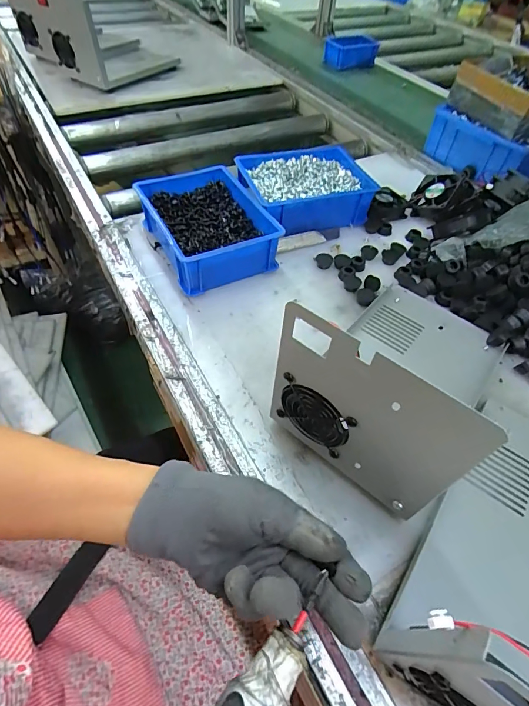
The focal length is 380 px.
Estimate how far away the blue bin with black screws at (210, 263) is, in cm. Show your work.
Endpoints: (166, 258), (278, 222)
Actual size ≈ 16.8 cm
Size in the image = √((278 - 166)² + (258 - 222)²) = 118 px
Distance from the camera = focal length · actual size / size in the image = 380 · 16.8 / 118 = 54.1 cm
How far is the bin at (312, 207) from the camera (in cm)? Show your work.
Endpoints: (254, 197), (376, 182)
Actual size ≈ 19.9 cm
Size in the image = √((376 - 254)² + (197 - 182)²) = 123 px
Distance from the camera = focal length · actual size / size in the image = 380 · 19.9 / 123 = 61.5 cm
